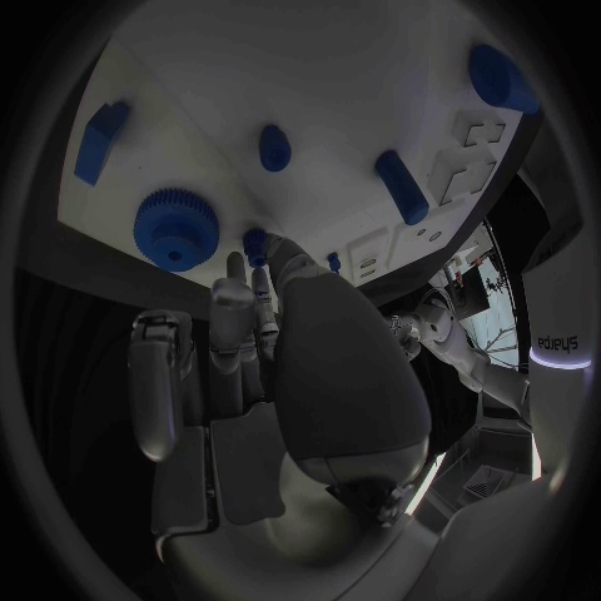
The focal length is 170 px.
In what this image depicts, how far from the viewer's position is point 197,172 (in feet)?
0.25

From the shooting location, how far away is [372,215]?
15.3 cm

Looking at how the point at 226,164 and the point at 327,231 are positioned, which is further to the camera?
the point at 327,231

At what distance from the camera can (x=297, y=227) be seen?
128mm

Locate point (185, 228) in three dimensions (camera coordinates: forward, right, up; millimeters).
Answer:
(88, -69, 36)

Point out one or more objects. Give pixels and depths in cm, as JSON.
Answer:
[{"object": "small blue peg", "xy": [256, 244], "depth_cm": 12.8}, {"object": "blue gear", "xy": [174, 228], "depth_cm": 8.4}]

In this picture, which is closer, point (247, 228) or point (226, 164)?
point (226, 164)

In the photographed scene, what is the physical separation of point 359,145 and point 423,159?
80 millimetres

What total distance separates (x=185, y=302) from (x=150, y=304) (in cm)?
5.2

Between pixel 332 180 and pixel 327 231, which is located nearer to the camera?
pixel 332 180

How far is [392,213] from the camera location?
154 millimetres

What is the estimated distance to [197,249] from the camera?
0.10 m

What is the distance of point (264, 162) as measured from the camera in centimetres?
6.0

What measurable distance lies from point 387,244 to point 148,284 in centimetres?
30.2

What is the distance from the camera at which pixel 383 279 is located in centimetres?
35.4

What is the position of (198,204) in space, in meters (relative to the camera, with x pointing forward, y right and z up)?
(0.088, -0.061, 0.048)

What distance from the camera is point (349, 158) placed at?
8.1 centimetres

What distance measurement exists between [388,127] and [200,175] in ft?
0.36
